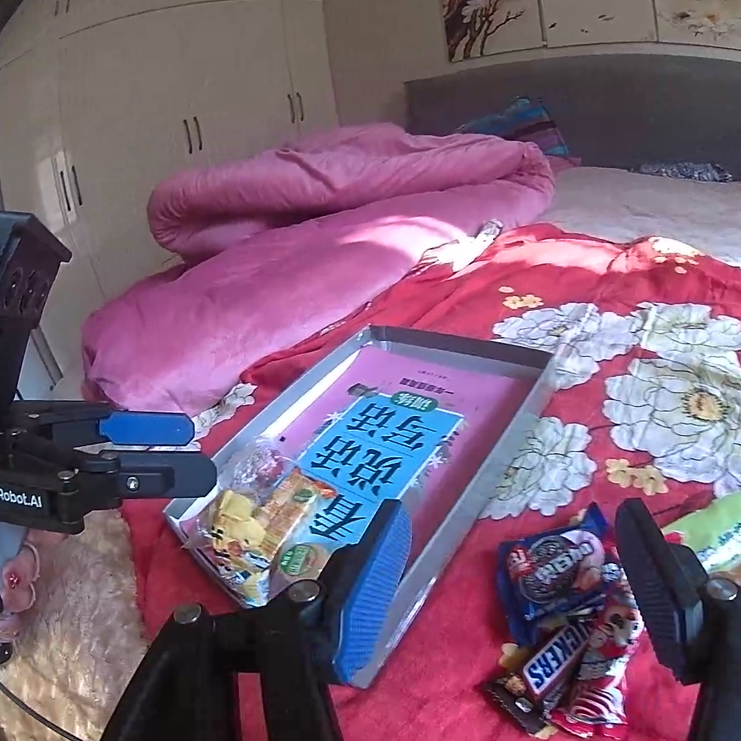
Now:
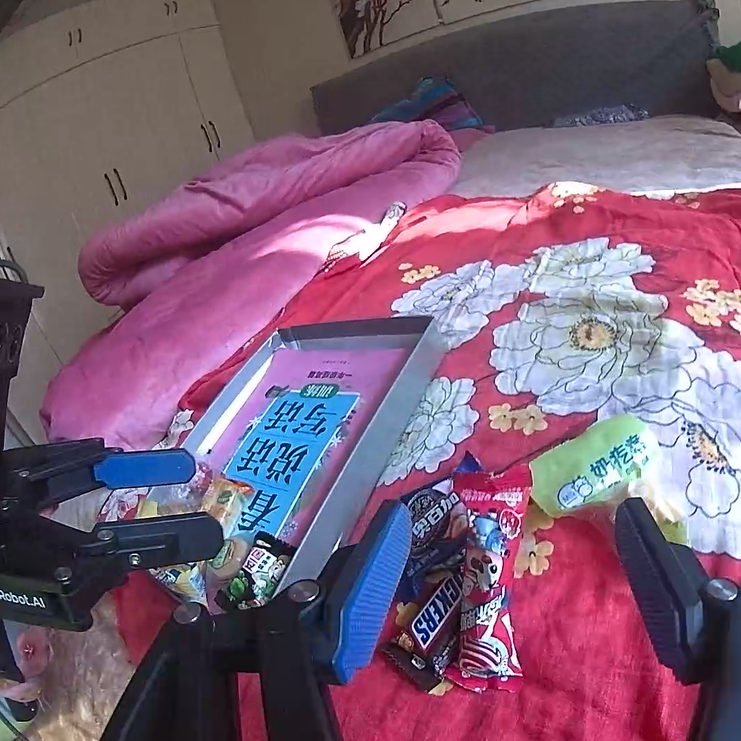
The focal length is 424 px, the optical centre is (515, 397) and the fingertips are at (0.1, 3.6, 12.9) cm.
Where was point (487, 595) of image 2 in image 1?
[622, 650]
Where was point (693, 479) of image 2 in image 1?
out of view
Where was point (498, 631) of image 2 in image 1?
[622, 683]
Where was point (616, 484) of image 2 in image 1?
[737, 557]
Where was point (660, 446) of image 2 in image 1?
out of view
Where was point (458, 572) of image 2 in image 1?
[582, 623]
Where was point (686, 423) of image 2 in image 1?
out of view
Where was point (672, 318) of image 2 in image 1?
out of view
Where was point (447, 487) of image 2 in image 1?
[577, 537]
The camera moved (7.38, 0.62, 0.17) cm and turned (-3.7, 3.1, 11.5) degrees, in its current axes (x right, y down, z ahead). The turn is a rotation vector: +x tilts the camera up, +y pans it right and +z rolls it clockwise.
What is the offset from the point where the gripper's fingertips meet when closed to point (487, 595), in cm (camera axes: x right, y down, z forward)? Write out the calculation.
In image 1: (622, 650)
Lens distortion: too large to triangulate
Depth ≈ 17.4 cm
Right of the camera ≈ -1.3 cm
Down from the camera ≈ 8.8 cm
Offset = (right, down, depth) − fingertips = (-1.3, 8.8, 17.4) − (0.1, 3.6, 12.9) = (-1.4, 5.2, 4.5) cm
Between the fingers? no
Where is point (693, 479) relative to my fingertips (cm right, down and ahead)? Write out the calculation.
In image 1: out of view, so can't triangulate
Depth ≈ 21.7 cm
Right of the camera ≈ 9.9 cm
Down from the camera ≈ 4.5 cm
Offset = (right, down, depth) − fingertips = (9.9, 4.5, 21.7) − (0.1, 3.6, 12.9) = (9.8, 0.9, 8.8) cm
Between the fingers? no
